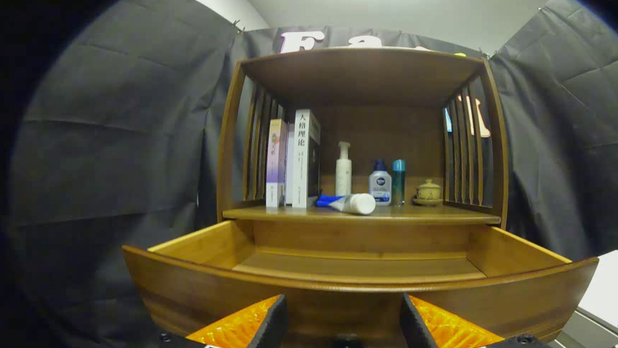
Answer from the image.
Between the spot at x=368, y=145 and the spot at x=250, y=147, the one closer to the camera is the spot at x=250, y=147.
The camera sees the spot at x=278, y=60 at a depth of 473 millimetres.
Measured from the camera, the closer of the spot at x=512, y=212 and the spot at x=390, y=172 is the spot at x=390, y=172.
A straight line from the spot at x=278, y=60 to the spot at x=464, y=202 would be 596 millimetres long.
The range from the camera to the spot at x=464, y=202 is 486 millimetres.
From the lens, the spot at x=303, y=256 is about 478 millimetres away.
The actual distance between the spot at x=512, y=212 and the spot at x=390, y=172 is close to 811 millimetres.
